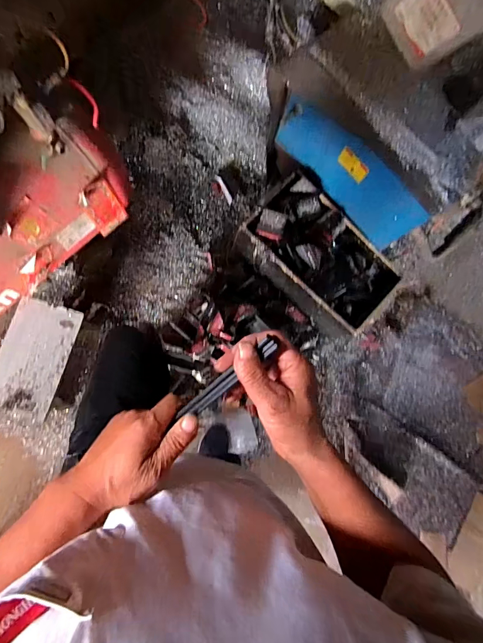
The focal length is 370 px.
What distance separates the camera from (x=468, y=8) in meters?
0.669

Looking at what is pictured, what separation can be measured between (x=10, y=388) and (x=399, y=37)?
1.341 meters

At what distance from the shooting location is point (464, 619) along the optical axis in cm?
29.3

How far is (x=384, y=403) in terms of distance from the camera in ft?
4.999

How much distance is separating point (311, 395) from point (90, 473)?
235 mm

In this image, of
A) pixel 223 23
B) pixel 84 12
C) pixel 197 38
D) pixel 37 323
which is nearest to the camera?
pixel 37 323

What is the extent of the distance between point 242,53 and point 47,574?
184.2cm

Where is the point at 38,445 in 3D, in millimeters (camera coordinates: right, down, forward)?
(-736, 453, 1344)

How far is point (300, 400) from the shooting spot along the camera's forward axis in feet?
1.174

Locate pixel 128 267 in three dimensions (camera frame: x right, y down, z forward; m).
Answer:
(-0.446, -0.213, 1.453)

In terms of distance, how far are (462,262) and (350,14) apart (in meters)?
1.112

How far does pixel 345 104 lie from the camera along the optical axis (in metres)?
0.949

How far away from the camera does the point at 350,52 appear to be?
954 mm

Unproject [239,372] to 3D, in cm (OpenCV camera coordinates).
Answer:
(-0.2, 5.0, 35.7)

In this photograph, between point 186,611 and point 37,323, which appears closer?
point 186,611

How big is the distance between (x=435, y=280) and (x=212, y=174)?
3.484 ft

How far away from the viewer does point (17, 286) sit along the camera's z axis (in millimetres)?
1037

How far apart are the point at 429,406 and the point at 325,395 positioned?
1.466 ft

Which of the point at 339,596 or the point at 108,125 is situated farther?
the point at 108,125

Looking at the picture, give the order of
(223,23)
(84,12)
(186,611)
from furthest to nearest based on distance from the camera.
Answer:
1. (223,23)
2. (84,12)
3. (186,611)

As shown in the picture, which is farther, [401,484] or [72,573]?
[401,484]

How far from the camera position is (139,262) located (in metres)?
1.466

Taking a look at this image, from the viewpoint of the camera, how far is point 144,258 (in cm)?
147.0
